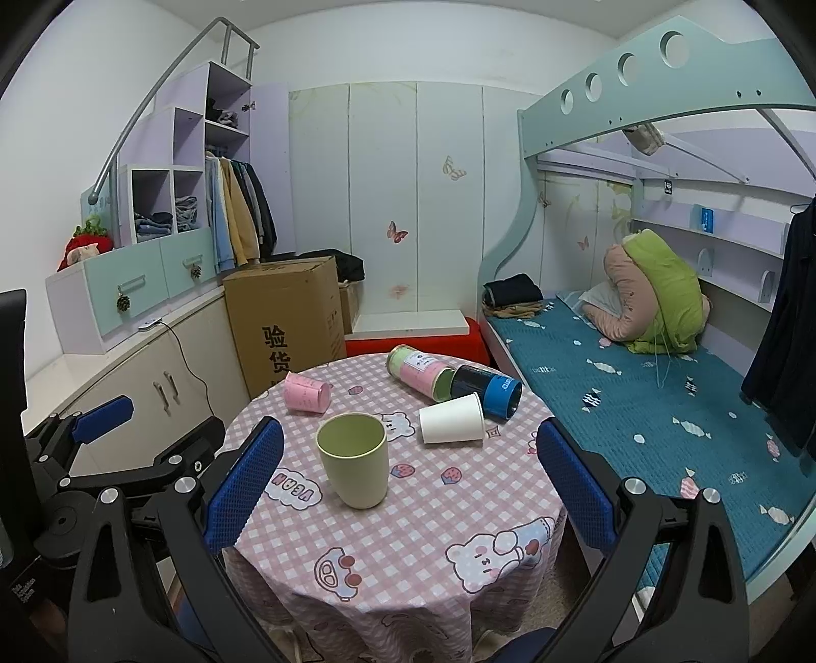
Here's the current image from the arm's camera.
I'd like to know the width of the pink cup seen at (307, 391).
0.083 meters
